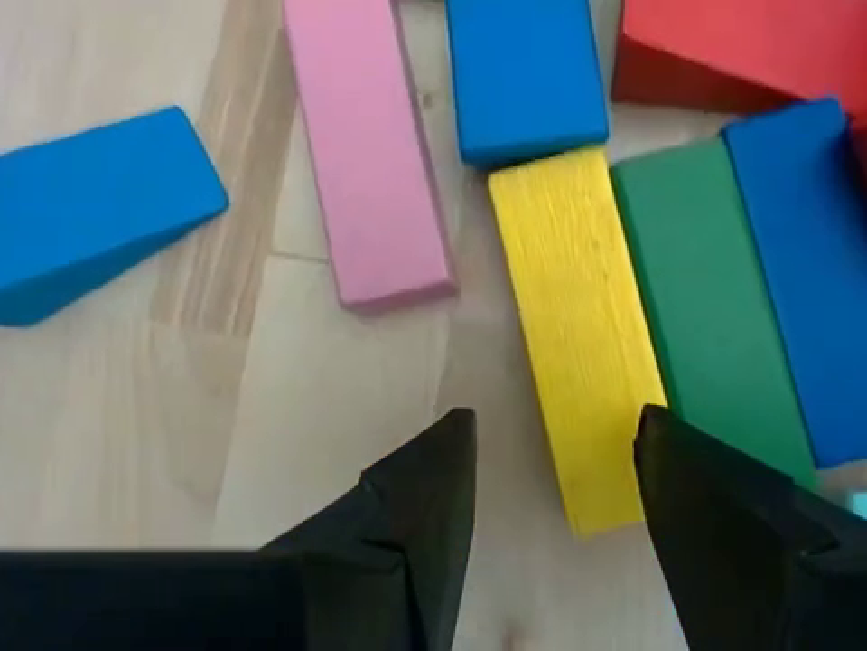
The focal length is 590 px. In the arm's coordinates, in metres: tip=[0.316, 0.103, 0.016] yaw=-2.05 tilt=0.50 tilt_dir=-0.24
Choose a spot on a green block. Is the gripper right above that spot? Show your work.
Green block: at (708, 308)
Going straight down, the gripper lands at: (567, 426)
Error right in the image ≈ 0.030 m
Error up in the image ≈ 0.023 m
Image right, in the arm's axes = (cos(yaw), sin(yaw)) = (cos(-2.05), sin(-2.05)) = (-0.461, -0.887)
Image up, in the arm's axes = (-sin(yaw), cos(yaw)) = (0.887, -0.461)
Move = error right * image right + error up * image up = 0.030 * (-0.461, -0.887) + 0.023 * (0.887, -0.461) = (0.007, -0.037) m
Goal = tip + move = (0.316, 0.103) + (0.007, -0.037) = (0.323, 0.066) m
Length of the move = sqrt(0.007^2 + (-0.037)^2) = 0.038 m
Lined up (within 0.02 m)? 0.038 >= 0.02, so no
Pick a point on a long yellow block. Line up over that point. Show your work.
Long yellow block: at (578, 335)
Going straight down, the gripper lands at: (567, 426)
Error right in the image ≈ 0.003 m
Error up in the image ≈ 0.018 m
Image right, in the arm's axes = (cos(yaw), sin(yaw)) = (cos(-2.05), sin(-2.05)) = (-0.461, -0.887)
Image up, in the arm's axes = (-sin(yaw), cos(yaw)) = (0.887, -0.461)
Move = error right * image right + error up * image up = 0.003 * (-0.461, -0.887) + 0.018 * (0.887, -0.461) = (0.015, -0.011) m
Goal = tip + move = (0.316, 0.103) + (0.015, -0.011) = (0.331, 0.092) m
Length of the move = sqrt(0.015^2 + (-0.011)^2) = 0.019 m
Already lined up (within 0.02 m)? 0.019 < 0.02, so yes
